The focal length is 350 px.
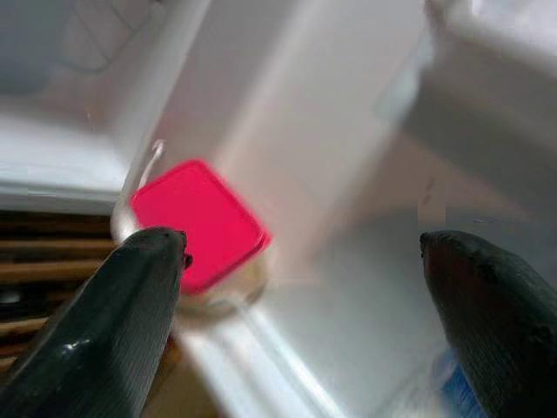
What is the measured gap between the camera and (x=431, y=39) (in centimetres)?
18.0

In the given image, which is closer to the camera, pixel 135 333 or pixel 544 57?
pixel 135 333

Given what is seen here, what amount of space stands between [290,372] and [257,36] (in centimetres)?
21.6

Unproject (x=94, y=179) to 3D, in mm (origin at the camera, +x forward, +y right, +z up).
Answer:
(344, -181, 26)

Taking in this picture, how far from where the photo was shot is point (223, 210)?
218mm

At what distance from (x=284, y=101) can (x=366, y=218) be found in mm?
102

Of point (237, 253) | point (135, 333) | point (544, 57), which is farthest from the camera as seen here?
point (237, 253)

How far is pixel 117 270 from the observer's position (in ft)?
0.22

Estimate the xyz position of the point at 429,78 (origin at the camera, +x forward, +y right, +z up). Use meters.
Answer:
(0.181, 0.079, 0.066)

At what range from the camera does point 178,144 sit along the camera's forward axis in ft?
0.81

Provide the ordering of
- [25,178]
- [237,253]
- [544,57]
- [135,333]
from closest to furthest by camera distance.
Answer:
[135,333] < [544,57] < [237,253] < [25,178]

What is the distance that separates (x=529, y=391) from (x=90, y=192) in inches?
13.92

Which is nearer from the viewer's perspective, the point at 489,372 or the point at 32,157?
the point at 489,372

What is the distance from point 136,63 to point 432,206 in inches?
14.10

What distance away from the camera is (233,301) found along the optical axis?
0.24m

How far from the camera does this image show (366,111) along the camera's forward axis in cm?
20.4

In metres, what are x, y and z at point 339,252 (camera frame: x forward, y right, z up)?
(0.211, 0.038, -0.028)

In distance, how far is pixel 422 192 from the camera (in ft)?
0.60

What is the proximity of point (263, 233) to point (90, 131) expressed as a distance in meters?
0.30

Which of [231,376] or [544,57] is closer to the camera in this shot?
[544,57]

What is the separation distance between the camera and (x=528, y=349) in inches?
2.39

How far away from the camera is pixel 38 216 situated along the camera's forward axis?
1.057ft

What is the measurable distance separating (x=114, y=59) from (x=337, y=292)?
0.39 m
